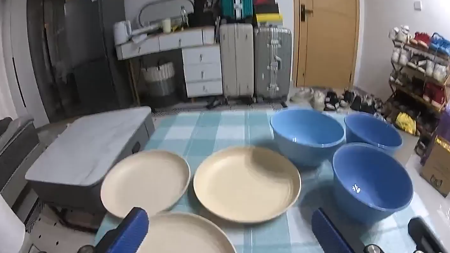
Input: To push the large bowl seen at x=363, y=127 out of the shot without it ever being centred, should the camera turn right or left?
Output: left
Input: Turning the image 90 degrees counterclockwise, in which half would the blue bowl seen at x=306, y=136 land, bottom or top?
Output: top
